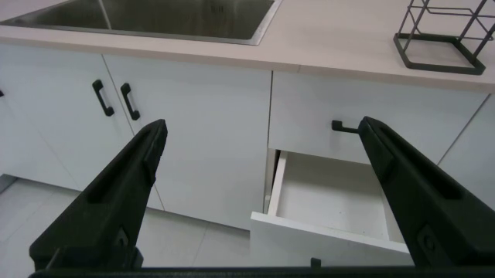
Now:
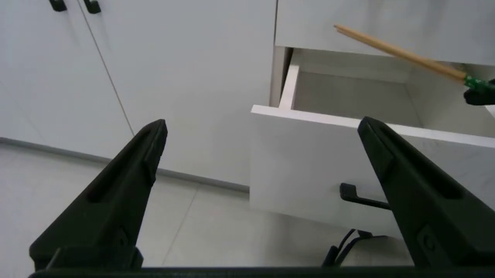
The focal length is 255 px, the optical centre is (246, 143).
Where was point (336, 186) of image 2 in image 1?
[308, 259]
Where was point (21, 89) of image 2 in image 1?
[67, 155]
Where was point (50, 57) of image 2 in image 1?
[95, 139]
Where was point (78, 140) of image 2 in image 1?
hidden
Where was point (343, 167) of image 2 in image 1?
[312, 251]
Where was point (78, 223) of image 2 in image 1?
on the gripper
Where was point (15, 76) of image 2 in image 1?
[64, 147]
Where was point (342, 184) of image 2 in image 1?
[312, 259]
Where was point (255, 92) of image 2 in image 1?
[254, 173]
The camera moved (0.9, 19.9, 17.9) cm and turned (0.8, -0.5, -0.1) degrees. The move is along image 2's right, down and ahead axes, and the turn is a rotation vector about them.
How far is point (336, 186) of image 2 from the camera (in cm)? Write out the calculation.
Same point in image 1: (308, 259)
Lens distortion: small
Without the rotation = (308, 259) rotated by (-0.8, 0.5, 0.1) degrees = (311, 264)
Shift in y = 264 - 186 = 78 px
Pixels from centre = 264 - 143 = 121 px
Depth = (focal length × move down - pixels from centre × move ahead) / shift = (255 × 19.9 - 121 × 17.9) / 78 = (5074.5 - 2165.9) / 78 = 2908.6 / 78 = 37.3 cm
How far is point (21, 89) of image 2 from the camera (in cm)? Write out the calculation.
Same point in image 1: (67, 155)
Lens distortion: small
Without the rotation = (67, 155) rotated by (-0.8, 0.5, 0.1) degrees = (70, 158)
Shift in y = 158 - 89 = 69 px
Pixels from centre = 158 - 143 = 15 px
Depth = (focal length × move down - pixels from centre × move ahead) / shift = (255 × 19.9 - 15 × 17.9) / 69 = (5074.5 - 268.5) / 69 = 4806 / 69 = 69.7 cm
